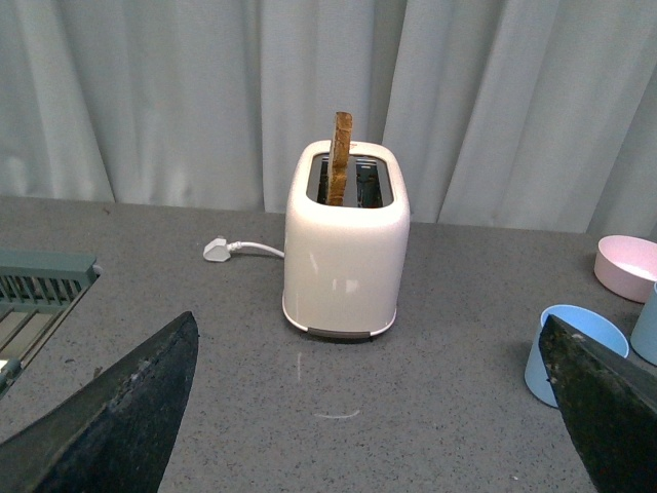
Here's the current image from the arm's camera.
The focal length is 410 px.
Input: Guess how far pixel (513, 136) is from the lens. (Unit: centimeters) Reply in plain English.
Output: Roughly 61.4cm.
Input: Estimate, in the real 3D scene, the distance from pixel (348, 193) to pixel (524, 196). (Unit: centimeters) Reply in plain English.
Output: They're about 40.3cm apart.
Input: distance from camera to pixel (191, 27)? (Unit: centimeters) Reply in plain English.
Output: That's 56.6cm.
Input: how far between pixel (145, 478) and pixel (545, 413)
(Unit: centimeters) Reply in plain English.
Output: It comes to 43.1cm.
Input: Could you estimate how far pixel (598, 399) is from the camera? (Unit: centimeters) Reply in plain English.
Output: I'd say 7.9cm.
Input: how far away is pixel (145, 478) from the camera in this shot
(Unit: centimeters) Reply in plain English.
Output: Close to 7.8cm.
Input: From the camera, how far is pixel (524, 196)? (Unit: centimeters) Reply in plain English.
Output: 68.6cm from the camera.
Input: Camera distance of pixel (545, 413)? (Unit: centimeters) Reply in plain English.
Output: 40.7cm, roughly.
